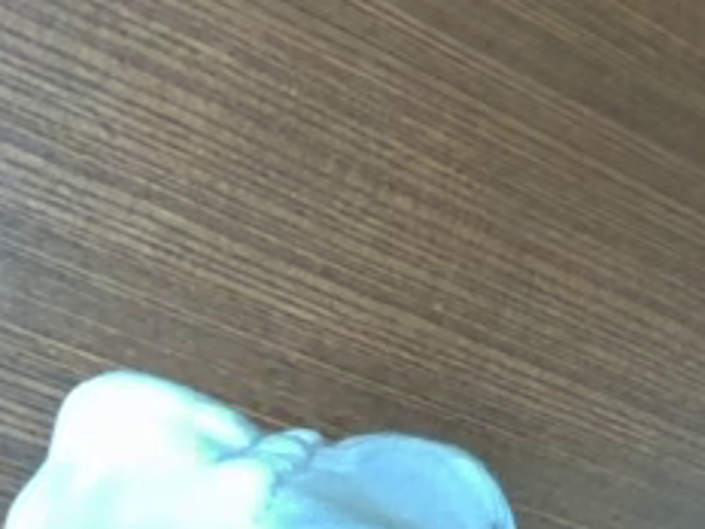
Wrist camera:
Let me know the depth of pixel (512, 448). (Unit: m)
0.240 meters
Would pixel (600, 445) be more than 0.2 meters from the camera in this shot?
yes
how far is it pixel (171, 262) to pixel (484, 147)
(Unit: m)
0.085 meters
depth of pixel (378, 220)
(Unit: m)
0.241 meters
